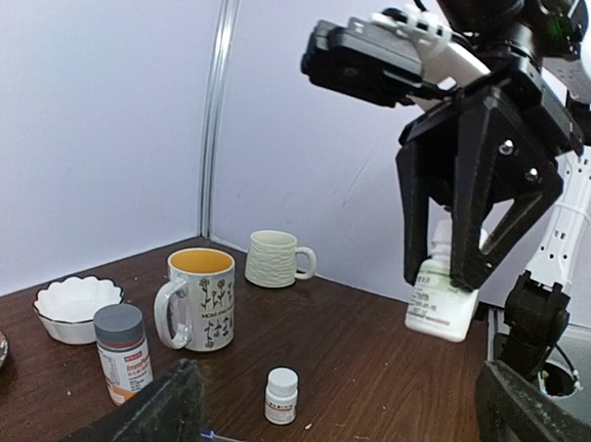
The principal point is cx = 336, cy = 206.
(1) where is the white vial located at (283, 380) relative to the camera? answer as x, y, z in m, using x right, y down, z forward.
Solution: (-0.054, 0.170, 0.308)
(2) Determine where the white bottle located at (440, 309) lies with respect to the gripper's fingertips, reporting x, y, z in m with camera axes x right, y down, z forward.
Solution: (0.042, -0.010, 0.044)
